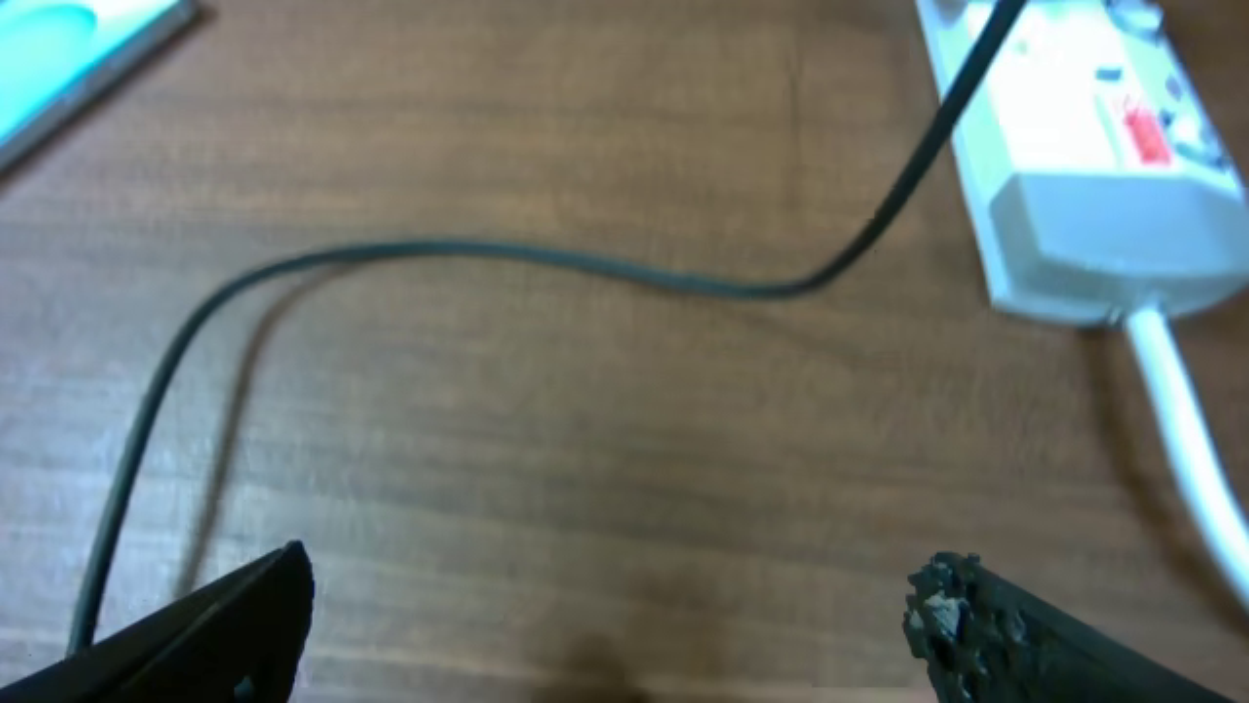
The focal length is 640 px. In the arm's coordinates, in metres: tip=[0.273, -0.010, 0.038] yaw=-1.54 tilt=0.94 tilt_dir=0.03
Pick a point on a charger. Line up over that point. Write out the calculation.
Charger: at (488, 248)
Going straight down, the gripper lands at: (617, 620)
Gap right in the image: about -0.039 m
Gap up in the image: about 0.101 m
Image right, in the arm's axes = (cos(yaw), sin(yaw)) = (cos(-1.54), sin(-1.54)) = (0.031, -1.000)
Image up, in the arm's axes = (-sin(yaw), cos(yaw)) = (1.000, 0.031)
Move = gap right * image right + gap up * image up = -0.039 * (0.031, -1.000) + 0.101 * (1.000, 0.031) = (0.100, 0.042) m
Goal = tip + move = (0.273, -0.010) + (0.100, 0.042) = (0.373, 0.032) m
Distance to move = sqrt(0.100^2 + 0.042^2) = 0.108 m
Lined up before moving (within 0.02 m)? 0.108 >= 0.02, so no
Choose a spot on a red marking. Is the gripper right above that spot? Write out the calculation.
Red marking: at (1144, 133)
Going straight down, the gripper lands at: (617, 620)
Gap right in the image: about 0.142 m
Gap up in the image: about 0.119 m
Image right, in the arm's axes = (cos(yaw), sin(yaw)) = (cos(-1.54), sin(-1.54)) = (0.031, -1.000)
Image up, in the arm's axes = (-sin(yaw), cos(yaw)) = (1.000, 0.031)
Move = gap right * image right + gap up * image up = 0.142 * (0.031, -1.000) + 0.119 * (1.000, 0.031) = (0.123, -0.138) m
Goal = tip + move = (0.273, -0.010) + (0.123, -0.138) = (0.396, -0.148) m
Distance to move = sqrt(0.123^2 + (-0.138)^2) = 0.185 m
Lined up (within 0.02 m)? 0.185 >= 0.02, so no
